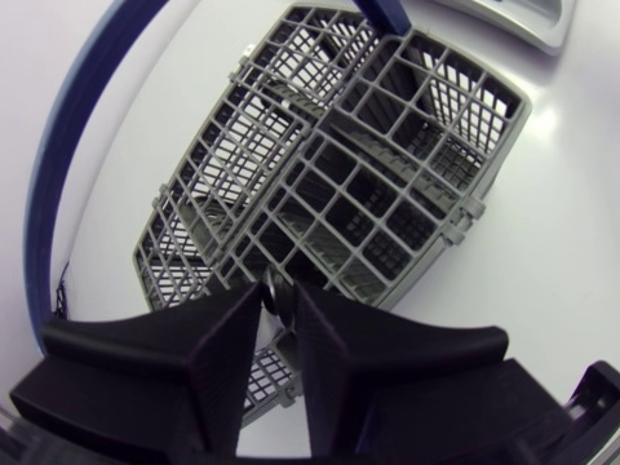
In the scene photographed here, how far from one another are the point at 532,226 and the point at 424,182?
14.0cm

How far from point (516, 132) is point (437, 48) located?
1.97 inches

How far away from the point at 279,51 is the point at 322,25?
30 mm

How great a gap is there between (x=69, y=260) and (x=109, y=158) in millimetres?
354

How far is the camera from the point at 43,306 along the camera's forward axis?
0.251ft

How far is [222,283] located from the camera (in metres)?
0.140

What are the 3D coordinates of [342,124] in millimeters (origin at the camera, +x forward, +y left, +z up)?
(122, -15, 47)

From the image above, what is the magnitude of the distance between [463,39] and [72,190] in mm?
768

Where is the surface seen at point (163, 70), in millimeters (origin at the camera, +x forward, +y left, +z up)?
(433, 268, 300)

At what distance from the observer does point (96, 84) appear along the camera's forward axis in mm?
47

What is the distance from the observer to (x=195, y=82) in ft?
1.220

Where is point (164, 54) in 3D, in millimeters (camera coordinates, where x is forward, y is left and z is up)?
(443, 278, 345)

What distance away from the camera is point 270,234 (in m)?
0.136

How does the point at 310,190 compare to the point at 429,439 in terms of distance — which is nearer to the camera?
the point at 429,439

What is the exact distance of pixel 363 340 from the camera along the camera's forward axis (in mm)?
52

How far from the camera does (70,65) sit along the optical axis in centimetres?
33.8

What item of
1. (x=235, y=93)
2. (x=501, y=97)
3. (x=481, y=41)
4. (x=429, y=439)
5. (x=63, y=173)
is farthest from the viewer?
(x=481, y=41)

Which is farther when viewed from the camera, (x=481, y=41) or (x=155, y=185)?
(x=155, y=185)

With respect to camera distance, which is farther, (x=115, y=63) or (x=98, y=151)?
(x=98, y=151)

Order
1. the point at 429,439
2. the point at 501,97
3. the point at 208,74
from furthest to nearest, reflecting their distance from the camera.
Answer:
the point at 208,74 → the point at 501,97 → the point at 429,439

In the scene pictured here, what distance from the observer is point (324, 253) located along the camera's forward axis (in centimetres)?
12.1

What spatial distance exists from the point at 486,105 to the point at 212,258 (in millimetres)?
145

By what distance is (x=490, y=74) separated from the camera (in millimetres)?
87
